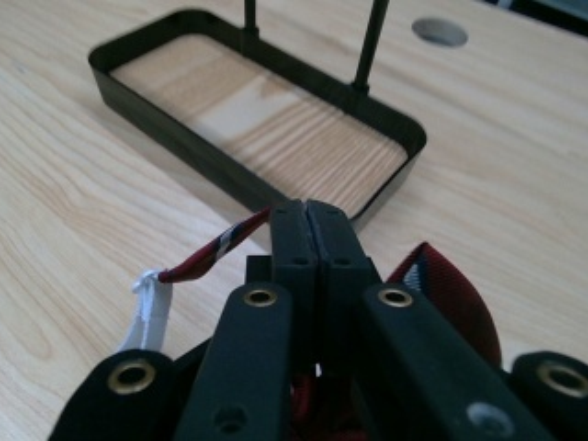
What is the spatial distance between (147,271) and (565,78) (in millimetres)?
352

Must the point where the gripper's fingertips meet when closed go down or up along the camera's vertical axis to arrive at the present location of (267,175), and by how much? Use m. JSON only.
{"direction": "up", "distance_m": 0.032}

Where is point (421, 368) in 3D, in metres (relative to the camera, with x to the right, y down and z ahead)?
(0.018, 0.020, 0.056)

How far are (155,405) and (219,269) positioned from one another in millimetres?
146

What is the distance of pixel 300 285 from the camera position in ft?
0.263

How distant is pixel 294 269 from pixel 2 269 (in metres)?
0.175

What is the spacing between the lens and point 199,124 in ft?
0.797

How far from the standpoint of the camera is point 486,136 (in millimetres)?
278

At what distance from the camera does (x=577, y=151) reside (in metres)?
0.280

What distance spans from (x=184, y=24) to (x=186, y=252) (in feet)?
0.611

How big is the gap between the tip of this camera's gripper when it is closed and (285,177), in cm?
11.6

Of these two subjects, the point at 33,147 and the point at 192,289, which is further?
the point at 33,147

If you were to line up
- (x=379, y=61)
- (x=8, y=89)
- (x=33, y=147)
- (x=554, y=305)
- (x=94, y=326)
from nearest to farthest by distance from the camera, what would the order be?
(x=94, y=326)
(x=554, y=305)
(x=33, y=147)
(x=8, y=89)
(x=379, y=61)

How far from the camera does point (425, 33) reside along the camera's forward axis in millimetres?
354

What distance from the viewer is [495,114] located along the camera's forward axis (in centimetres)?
29.4

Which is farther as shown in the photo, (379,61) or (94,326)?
(379,61)

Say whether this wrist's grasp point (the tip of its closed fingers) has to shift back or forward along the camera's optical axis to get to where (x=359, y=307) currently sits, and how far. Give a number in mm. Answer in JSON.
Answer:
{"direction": "back", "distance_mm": 38}

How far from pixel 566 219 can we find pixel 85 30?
1.199 feet

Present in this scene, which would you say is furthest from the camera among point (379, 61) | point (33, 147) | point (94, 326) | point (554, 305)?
point (379, 61)

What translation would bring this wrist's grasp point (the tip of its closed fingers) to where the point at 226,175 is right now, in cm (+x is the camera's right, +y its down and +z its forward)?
(-3.8, -3.0, 9.9)

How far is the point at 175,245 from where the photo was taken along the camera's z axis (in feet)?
0.661

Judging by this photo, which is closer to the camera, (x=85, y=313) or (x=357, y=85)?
(x=85, y=313)

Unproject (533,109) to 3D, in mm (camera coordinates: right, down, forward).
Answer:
(176, -82, 303)

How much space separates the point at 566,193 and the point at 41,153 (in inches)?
12.57

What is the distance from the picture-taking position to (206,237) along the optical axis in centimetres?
20.6

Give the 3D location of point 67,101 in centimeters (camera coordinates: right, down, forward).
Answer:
(-15.1, -7.9, 25.6)

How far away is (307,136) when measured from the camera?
0.806 feet
